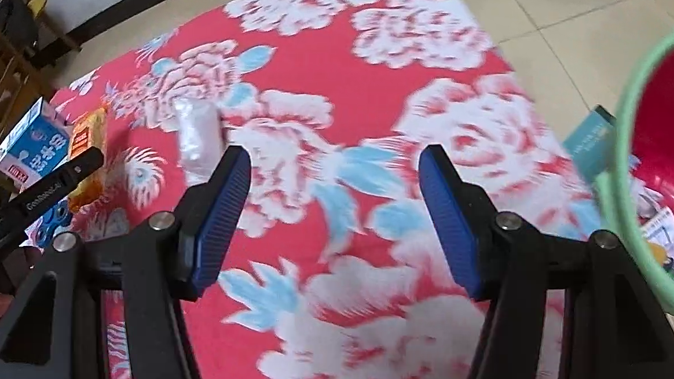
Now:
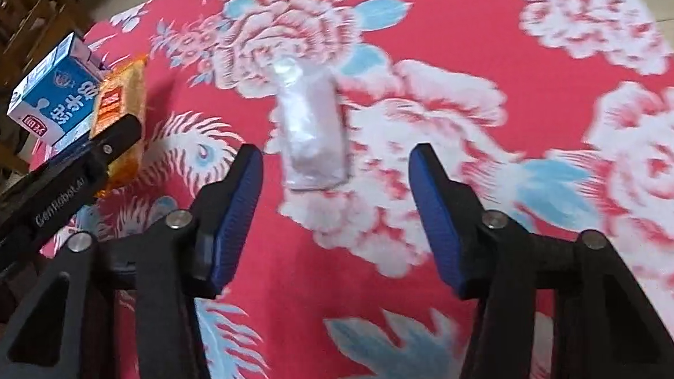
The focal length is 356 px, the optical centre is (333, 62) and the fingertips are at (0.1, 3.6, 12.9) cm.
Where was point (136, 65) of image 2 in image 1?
[98, 112]
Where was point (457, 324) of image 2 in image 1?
[298, 267]
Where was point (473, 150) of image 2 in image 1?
[306, 146]
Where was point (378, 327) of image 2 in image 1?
[248, 274]
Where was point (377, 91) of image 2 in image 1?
[247, 114]
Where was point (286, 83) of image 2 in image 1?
[182, 117]
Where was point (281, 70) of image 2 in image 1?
[179, 108]
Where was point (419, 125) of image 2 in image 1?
[272, 134]
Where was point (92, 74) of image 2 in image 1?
[60, 129]
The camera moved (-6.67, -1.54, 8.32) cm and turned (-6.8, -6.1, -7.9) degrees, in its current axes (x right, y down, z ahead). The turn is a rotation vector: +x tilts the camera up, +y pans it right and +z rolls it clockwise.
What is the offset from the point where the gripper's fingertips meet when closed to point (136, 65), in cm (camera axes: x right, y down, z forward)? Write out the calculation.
Match in image 1: (98, 112)
Lens distortion: too large to triangulate
Depth by eye: about 23.0 cm
Right of the camera: about -14.3 cm
Down from the camera: about 0.3 cm
Offset = (right, down, depth) - fingertips = (-14.3, 0.3, 23.0) - (0.1, 3.6, 12.9) = (-14.4, -3.3, 10.1) cm
Between the fingers? no
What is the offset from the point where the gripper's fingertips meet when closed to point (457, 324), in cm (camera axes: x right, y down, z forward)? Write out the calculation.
Match in image 1: (298, 267)
Lens distortion: too large to triangulate
Depth by eye: about 11.2 cm
Right of the camera: about 5.2 cm
Down from the camera: about 11.0 cm
Offset = (right, down, depth) - fingertips = (5.2, 11.0, 11.2) - (0.1, 3.6, 12.9) = (5.1, 7.4, -1.7) cm
Between the fingers? no
